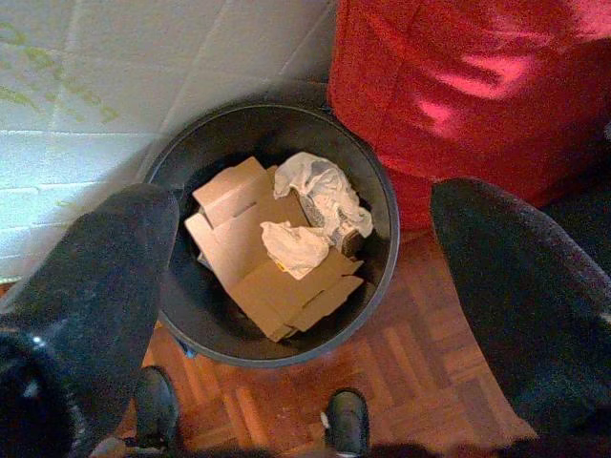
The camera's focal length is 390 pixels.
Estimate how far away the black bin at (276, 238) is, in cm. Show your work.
Physical span ≈ 30.6 cm
Edges: (261, 104), (290, 364)
Span in pixels = √((290 - 261)² + (364 - 104)²) = 262 px
Distance from the camera = focal length · physical span / span in pixels = 390 · 30.6 / 262 = 45.5 cm
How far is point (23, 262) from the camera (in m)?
0.659
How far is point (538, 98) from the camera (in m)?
0.330
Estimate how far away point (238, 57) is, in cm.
39.5
